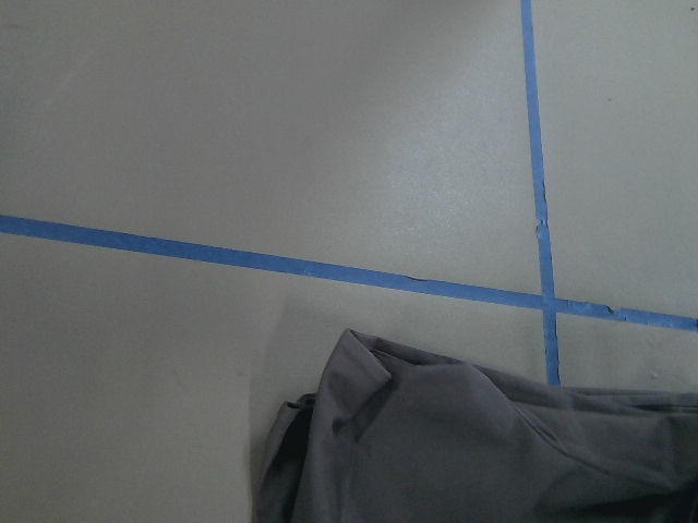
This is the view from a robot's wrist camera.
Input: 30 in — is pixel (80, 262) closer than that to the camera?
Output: yep
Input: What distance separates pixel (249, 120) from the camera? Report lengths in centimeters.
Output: about 33.6 cm
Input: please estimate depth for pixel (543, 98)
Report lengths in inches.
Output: about 15.9 in
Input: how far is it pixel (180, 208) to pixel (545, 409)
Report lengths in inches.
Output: about 10.2 in
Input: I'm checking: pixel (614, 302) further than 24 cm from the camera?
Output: yep
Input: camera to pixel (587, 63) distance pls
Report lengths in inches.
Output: about 16.9 in
